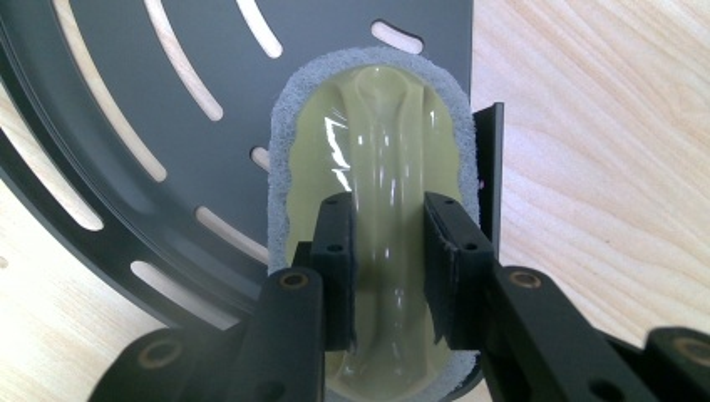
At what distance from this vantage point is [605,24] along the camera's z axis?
16.9 centimetres

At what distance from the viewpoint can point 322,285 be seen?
70mm

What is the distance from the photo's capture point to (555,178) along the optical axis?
0.587 ft

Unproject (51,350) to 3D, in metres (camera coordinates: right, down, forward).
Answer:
(-0.156, 0.078, 0.186)

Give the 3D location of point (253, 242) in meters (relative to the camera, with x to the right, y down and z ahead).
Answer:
(-0.050, 0.021, 0.180)

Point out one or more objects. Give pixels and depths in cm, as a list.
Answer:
- oval scrubber (377,158): 9.3 cm
- dark grey quarter-round slotted tray (126,126): 17.2 cm

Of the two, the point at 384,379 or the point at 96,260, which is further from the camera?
the point at 96,260

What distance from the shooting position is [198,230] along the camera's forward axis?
178 mm

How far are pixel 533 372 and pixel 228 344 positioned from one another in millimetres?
50

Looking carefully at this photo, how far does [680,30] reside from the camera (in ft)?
0.56

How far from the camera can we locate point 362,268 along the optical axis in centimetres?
9.2

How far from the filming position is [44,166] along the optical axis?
171mm

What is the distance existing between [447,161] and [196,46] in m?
0.13

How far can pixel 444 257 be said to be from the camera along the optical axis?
0.08 m

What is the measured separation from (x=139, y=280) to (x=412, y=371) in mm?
122

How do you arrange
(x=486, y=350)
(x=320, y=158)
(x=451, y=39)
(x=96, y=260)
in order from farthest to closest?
(x=451, y=39) → (x=96, y=260) → (x=320, y=158) → (x=486, y=350)

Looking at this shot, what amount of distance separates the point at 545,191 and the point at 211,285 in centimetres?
17.2

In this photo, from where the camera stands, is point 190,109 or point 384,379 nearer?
point 384,379
